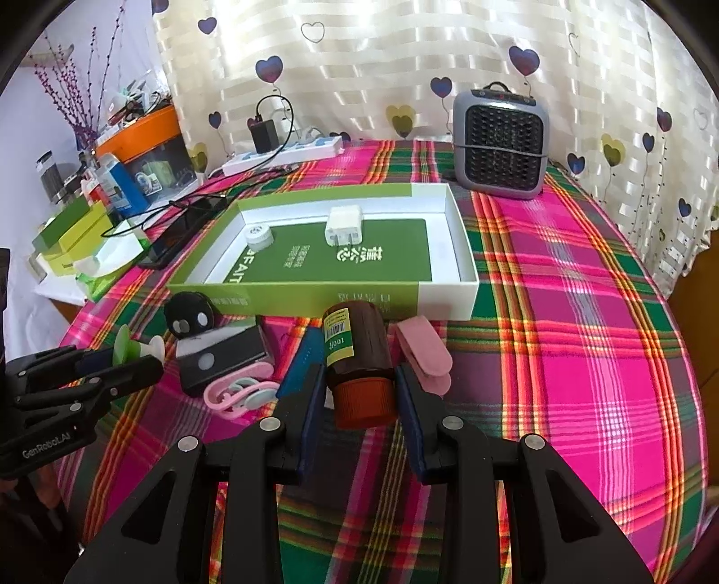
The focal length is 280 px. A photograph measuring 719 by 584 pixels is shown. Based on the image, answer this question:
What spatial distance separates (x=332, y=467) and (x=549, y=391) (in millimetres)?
134

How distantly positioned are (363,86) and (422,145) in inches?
6.69

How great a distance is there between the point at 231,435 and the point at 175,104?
0.63 meters

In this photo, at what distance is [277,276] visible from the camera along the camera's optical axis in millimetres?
233

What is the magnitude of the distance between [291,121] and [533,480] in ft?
2.18

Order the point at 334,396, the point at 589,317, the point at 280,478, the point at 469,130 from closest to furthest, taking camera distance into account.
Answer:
the point at 280,478 < the point at 334,396 < the point at 589,317 < the point at 469,130

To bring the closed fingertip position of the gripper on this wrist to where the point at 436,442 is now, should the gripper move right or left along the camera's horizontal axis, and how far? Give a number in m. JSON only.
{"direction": "right", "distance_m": 0.022}

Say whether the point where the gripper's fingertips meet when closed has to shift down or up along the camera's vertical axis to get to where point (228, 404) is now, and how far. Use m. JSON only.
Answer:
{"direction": "down", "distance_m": 0.023}

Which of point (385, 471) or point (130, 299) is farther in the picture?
point (130, 299)

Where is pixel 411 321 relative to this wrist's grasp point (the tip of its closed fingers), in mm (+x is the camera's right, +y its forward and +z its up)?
(31, 30, 24)

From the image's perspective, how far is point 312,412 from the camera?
0.282 ft

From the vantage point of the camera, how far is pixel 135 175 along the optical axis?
1.493 ft

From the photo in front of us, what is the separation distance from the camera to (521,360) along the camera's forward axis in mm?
150

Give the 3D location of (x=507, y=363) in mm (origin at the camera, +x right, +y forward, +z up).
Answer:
(93, 151, -39)

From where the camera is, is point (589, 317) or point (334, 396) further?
point (589, 317)

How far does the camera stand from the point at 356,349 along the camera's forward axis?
0.11 meters

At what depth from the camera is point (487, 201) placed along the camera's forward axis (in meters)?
0.28

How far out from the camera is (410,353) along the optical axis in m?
0.15

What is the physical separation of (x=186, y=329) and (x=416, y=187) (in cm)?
24.5

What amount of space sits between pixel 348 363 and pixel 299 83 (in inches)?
22.66

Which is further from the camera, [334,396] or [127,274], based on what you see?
[127,274]

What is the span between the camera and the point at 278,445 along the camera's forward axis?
0.236 feet

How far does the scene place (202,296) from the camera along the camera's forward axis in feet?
0.62

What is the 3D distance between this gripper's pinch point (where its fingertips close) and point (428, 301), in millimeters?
67

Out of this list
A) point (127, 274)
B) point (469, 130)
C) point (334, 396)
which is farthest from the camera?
point (127, 274)

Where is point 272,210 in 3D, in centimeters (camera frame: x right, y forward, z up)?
(-9.8, 29.6, 10.4)

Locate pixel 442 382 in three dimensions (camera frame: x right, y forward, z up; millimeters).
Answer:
(46, 140, -44)
